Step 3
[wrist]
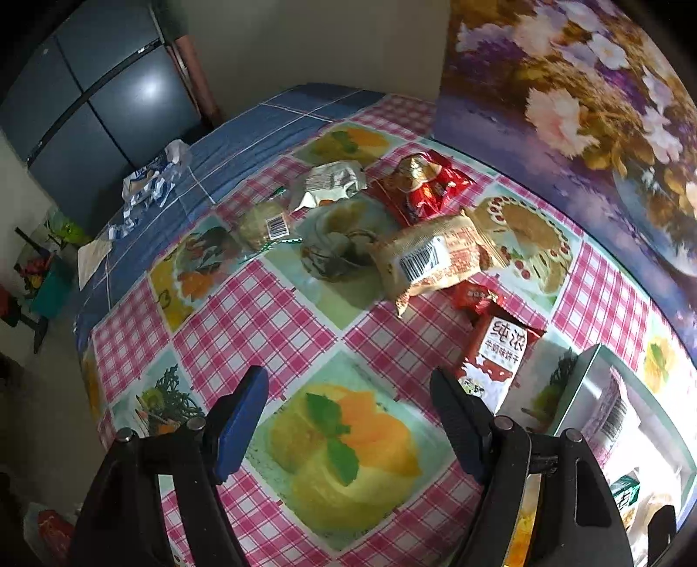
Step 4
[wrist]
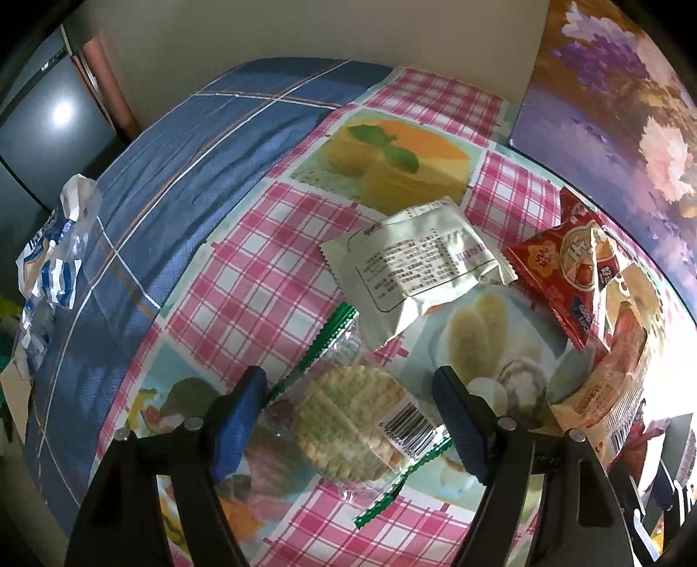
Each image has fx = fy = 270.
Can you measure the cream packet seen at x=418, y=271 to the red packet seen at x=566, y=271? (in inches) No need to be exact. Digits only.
3

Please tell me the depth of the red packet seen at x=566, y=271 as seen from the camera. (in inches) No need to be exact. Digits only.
4

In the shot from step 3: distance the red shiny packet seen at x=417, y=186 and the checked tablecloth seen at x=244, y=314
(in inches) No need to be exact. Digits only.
8

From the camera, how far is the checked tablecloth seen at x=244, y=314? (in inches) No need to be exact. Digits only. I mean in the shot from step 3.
9

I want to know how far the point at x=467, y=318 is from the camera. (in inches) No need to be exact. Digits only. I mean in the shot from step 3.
7

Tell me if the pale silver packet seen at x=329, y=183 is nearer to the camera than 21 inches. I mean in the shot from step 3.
Yes.

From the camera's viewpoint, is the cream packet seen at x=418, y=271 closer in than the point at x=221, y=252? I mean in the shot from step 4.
Yes.

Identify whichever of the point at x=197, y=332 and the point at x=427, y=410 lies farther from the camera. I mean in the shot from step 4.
point at x=197, y=332

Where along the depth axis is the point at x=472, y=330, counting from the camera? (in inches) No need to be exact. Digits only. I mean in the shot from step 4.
5

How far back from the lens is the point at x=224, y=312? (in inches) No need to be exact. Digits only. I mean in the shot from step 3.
9

